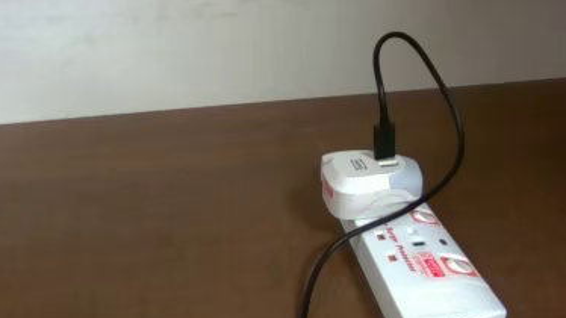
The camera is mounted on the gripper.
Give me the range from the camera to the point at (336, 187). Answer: roughly 0.37 metres
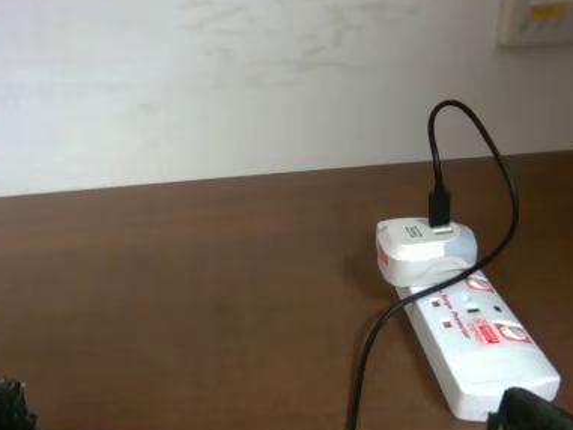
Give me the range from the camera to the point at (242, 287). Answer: roughly 0.42 metres
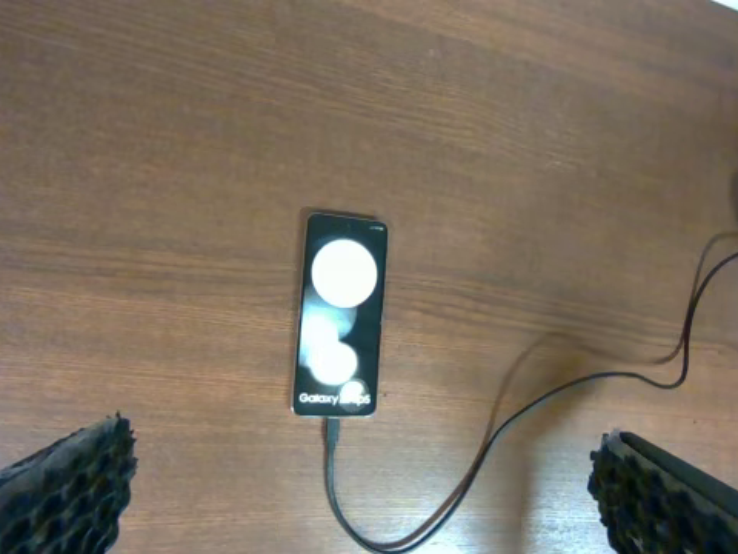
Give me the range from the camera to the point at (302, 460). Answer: roughly 0.40 metres
